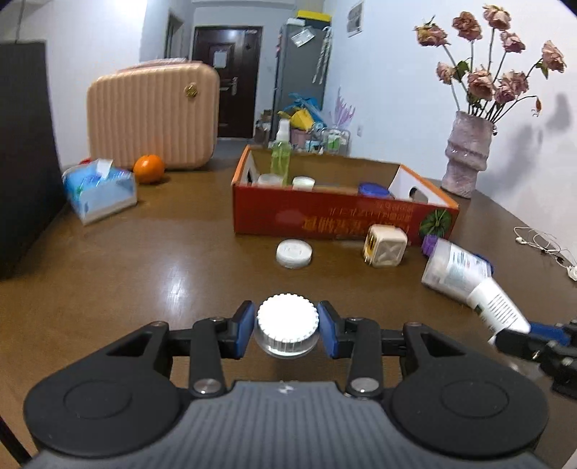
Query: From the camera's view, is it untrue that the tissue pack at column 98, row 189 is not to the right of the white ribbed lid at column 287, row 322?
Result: No
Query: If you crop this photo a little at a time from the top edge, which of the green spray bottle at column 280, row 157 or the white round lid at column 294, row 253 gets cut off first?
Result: The green spray bottle
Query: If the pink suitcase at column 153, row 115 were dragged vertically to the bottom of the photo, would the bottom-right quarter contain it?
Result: No
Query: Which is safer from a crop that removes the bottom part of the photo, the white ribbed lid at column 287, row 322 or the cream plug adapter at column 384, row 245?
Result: The cream plug adapter
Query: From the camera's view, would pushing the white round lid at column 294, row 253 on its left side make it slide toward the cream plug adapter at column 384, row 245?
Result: Yes
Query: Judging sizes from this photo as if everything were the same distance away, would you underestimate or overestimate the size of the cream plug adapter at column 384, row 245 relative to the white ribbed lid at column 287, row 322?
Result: Underestimate
